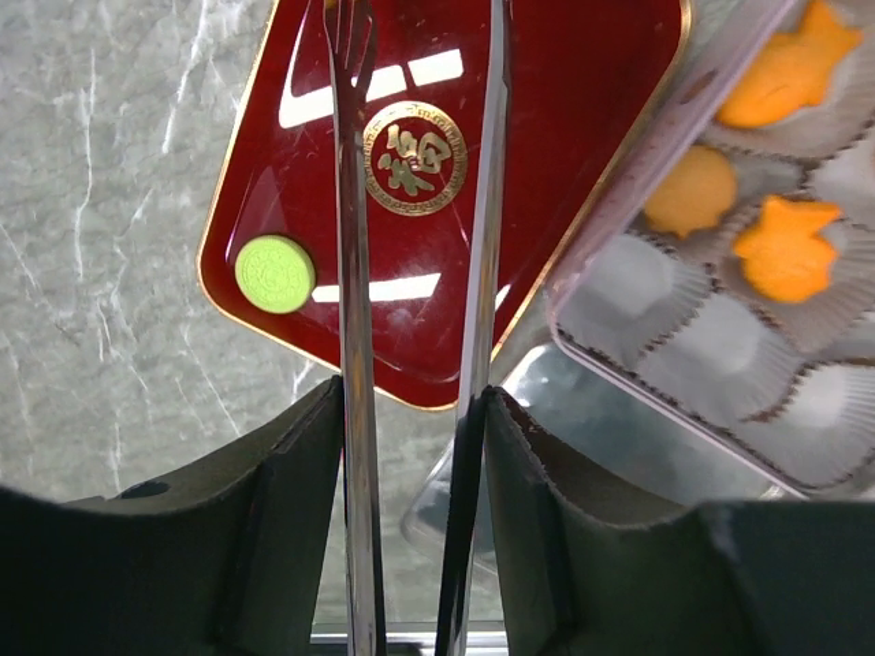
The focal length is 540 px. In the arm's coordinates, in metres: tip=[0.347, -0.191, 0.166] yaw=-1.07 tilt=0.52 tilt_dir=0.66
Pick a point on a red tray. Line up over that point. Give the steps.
Red tray: pixel (594, 60)
Going straight down, the gripper lands at: (453, 264)
Offset right in the picture ≈ 0.062 m
Offset up in the picture ≈ 0.098 m
Picture right, in the arm's axes = (cos(yaw), sin(yaw)) = (cos(-1.07), sin(-1.07)) = (0.480, -0.877)
Picture up, in the arm's axes = (-sin(yaw), cos(yaw)) = (0.877, 0.480)
Move = offset right * picture right + offset up * picture up = 0.062 * (0.480, -0.877) + 0.098 * (0.877, 0.480) = (0.116, -0.007) m
Target = tip + move = (0.347, -0.191) + (0.116, -0.007) = (0.463, -0.198) m
Length of the move = sqrt(0.116^2 + (-0.007)^2) = 0.116 m
Lined up before moving (within 0.02 m)? 0.116 >= 0.02, so no
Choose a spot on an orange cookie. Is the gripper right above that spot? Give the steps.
Orange cookie: pixel (788, 260)
Going straight down, the gripper lands at: (453, 264)
Offset right in the picture ≈ 0.151 m
Offset up in the picture ≈ 0.016 m
Picture right, in the arm's axes = (cos(yaw), sin(yaw)) = (cos(-1.07), sin(-1.07)) = (0.480, -0.877)
Picture up, in the arm's axes = (-sin(yaw), cos(yaw)) = (0.877, 0.480)
Move = offset right * picture right + offset up * picture up = 0.151 * (0.480, -0.877) + 0.016 * (0.877, 0.480) = (0.087, -0.125) m
Target = tip + move = (0.347, -0.191) + (0.087, -0.125) = (0.434, -0.316) m
Length of the move = sqrt(0.087^2 + (-0.125)^2) = 0.152 m
Lined up (within 0.02 m)? 0.152 >= 0.02, so no
